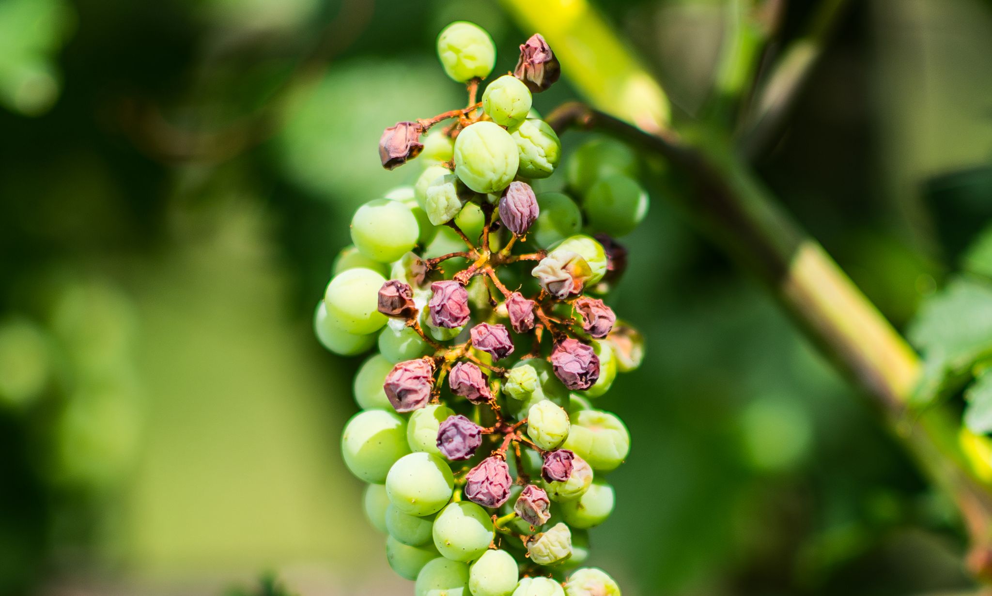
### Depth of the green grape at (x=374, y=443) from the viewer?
The range from the camera to the green grape at (x=374, y=443) is 9.8 in.

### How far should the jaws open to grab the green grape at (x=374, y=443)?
The span of the green grape at (x=374, y=443) from edge to edge is 0.5 in.

